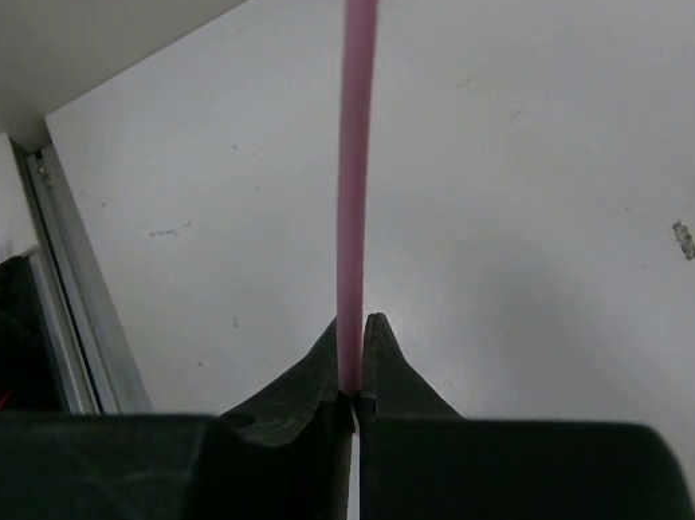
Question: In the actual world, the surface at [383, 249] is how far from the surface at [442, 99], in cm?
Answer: about 16.7 cm

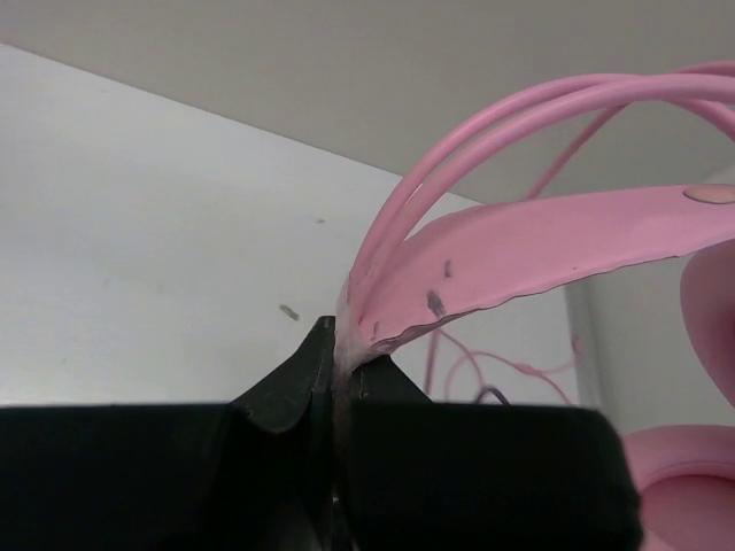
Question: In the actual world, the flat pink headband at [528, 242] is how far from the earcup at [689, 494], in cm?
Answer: about 15.6 cm

